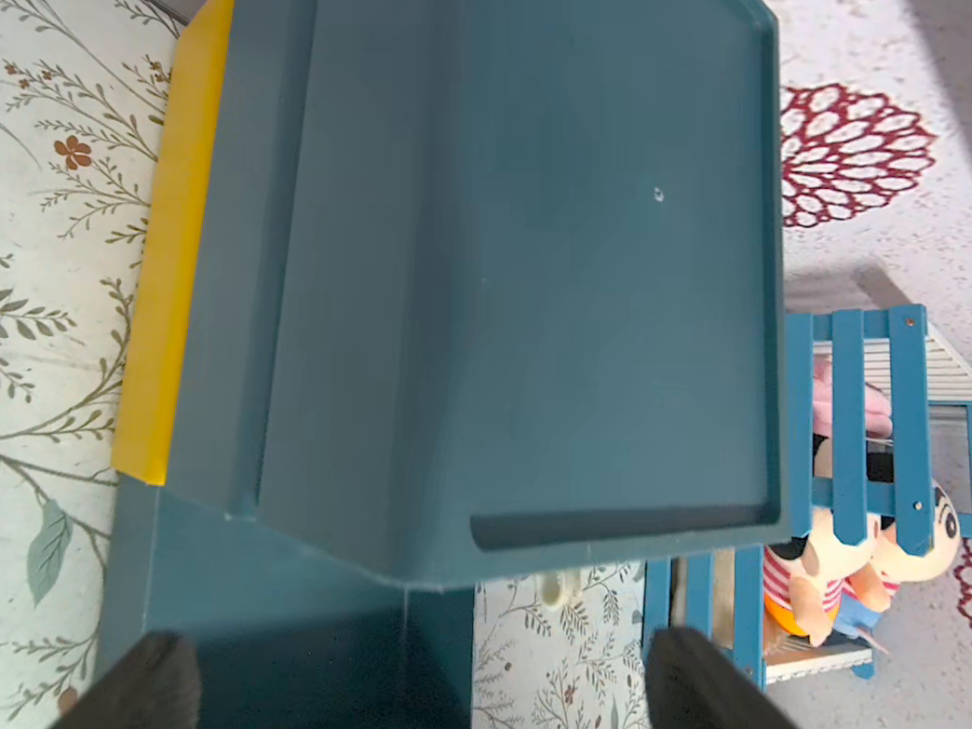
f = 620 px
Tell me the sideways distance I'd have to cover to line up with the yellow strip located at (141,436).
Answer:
left by 0.117 m
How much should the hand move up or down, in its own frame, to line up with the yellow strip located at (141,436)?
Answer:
down by 0.066 m
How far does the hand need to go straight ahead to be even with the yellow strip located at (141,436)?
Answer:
0.138 m
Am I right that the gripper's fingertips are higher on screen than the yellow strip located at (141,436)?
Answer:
no
